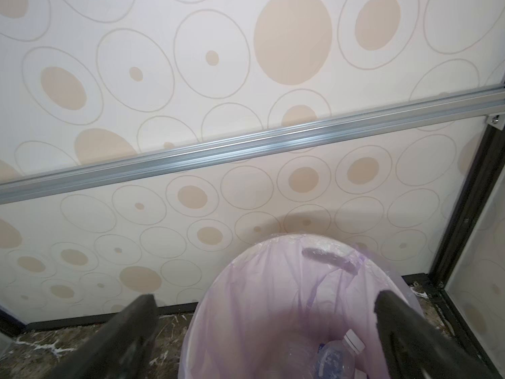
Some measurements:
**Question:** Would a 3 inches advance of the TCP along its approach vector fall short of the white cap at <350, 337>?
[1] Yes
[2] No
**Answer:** 1

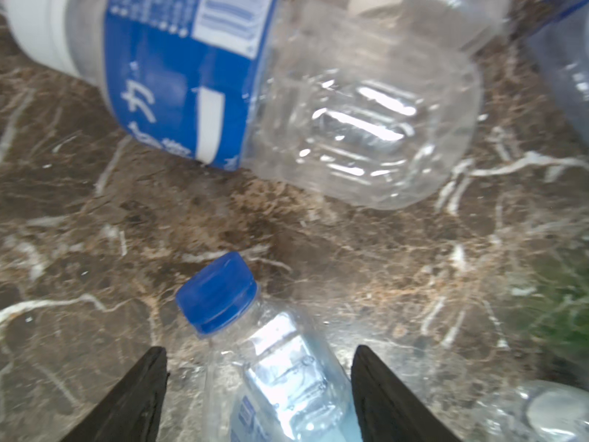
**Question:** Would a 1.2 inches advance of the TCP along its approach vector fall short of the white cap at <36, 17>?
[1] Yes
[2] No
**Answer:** 1

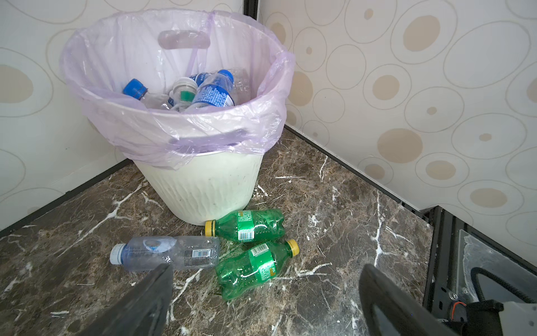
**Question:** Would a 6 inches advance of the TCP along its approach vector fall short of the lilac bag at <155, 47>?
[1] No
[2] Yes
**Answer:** 2

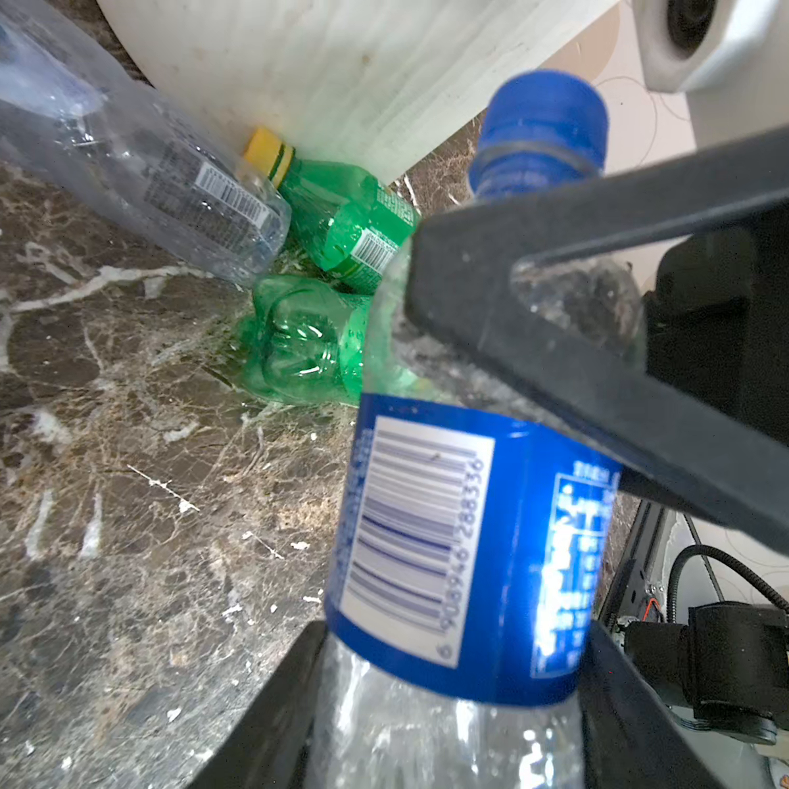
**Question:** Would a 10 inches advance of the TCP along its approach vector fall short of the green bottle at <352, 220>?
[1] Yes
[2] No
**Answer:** 2

